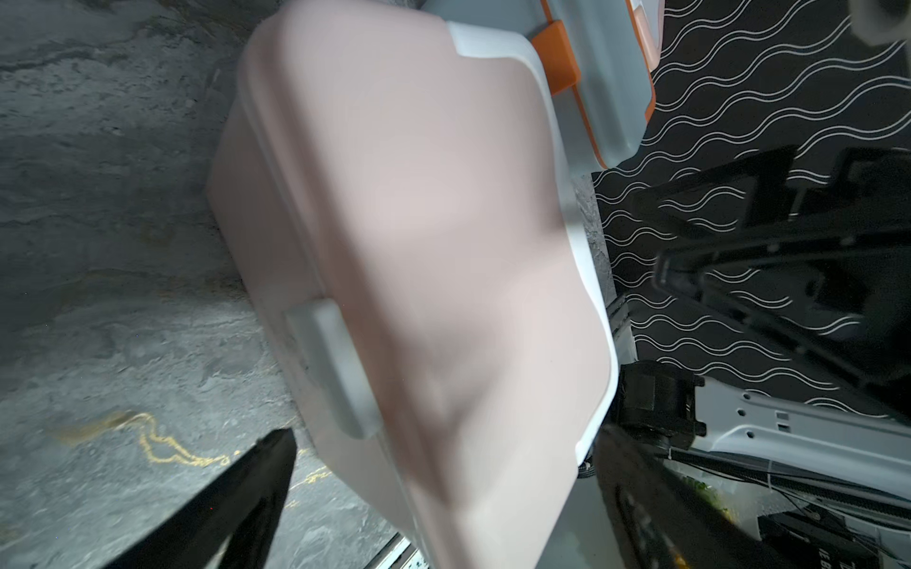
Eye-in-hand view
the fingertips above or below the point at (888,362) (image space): below
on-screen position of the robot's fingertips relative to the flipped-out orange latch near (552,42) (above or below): below
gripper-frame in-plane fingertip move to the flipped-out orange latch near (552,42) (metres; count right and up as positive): [0.083, 0.125]
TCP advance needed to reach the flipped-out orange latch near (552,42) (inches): 9.5
